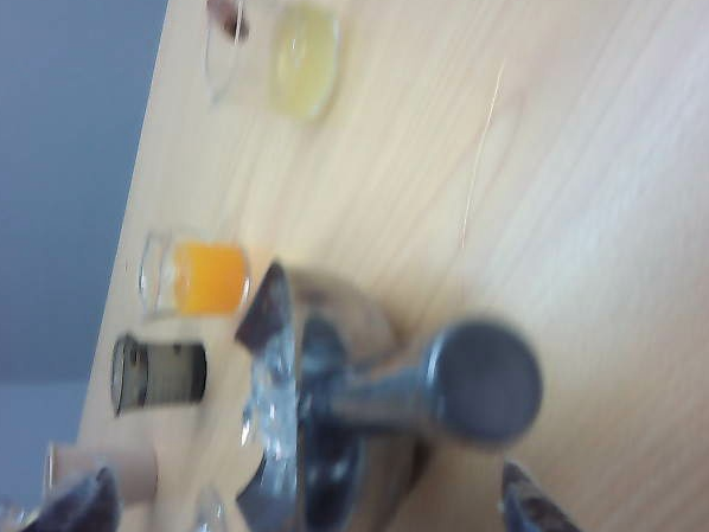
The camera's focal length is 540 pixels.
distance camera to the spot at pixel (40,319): 2160 millimetres
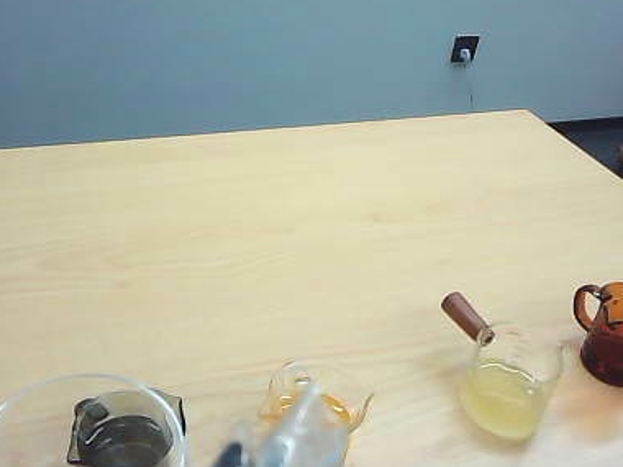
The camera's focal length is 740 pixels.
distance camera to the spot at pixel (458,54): 2409 millimetres
